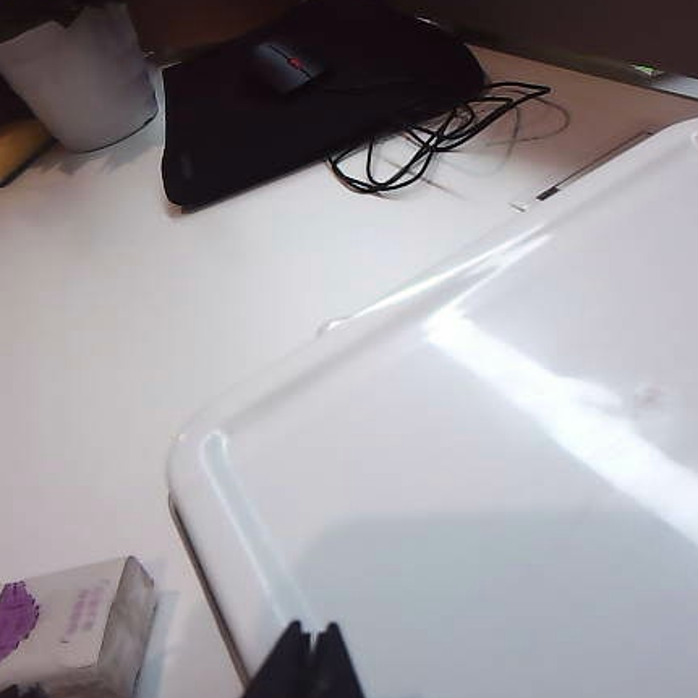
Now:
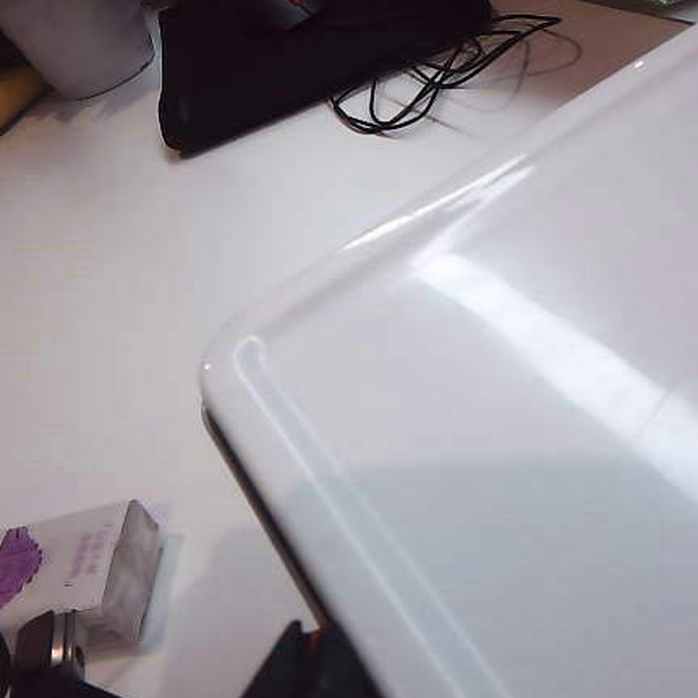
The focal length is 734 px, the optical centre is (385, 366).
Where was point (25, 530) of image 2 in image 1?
[22, 585]
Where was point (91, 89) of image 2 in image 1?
[95, 143]
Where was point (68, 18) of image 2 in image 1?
[76, 76]
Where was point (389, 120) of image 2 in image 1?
[385, 181]
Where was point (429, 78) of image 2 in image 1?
[424, 142]
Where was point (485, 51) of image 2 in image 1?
[477, 116]
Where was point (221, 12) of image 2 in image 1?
[223, 71]
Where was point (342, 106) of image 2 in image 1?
[340, 166]
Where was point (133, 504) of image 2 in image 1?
[130, 560]
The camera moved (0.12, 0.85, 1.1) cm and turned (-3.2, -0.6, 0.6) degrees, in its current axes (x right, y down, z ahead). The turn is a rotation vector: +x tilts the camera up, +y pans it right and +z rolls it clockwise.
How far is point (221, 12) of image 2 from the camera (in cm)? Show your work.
In image 1: (223, 71)
Lens distortion: small
With the camera's turn undone = (223, 71) rotated by (3.2, 0.6, -0.6) degrees = (224, 25)
Shift in y = 25 − 12 = 13 px
Pixels from centre = 25 − 366 = -341 px
Depth = (focal length × move down − pixels from centre × move ahead) ÷ shift = (734 × 0.85 − (-341) × 1.1) ÷ 13 = (623.9 − (-375.1)) ÷ 13 = 999 ÷ 13 = 76.8 cm
